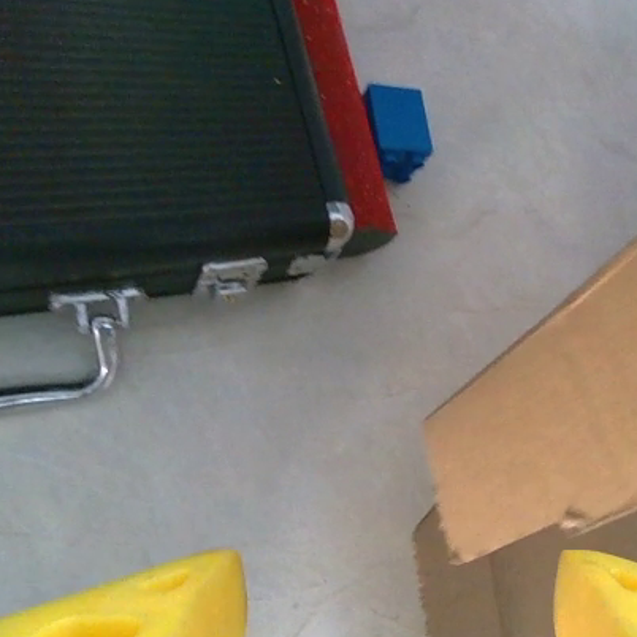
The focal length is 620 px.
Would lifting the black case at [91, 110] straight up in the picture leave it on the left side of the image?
yes

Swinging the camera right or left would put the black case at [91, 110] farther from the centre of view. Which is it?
right

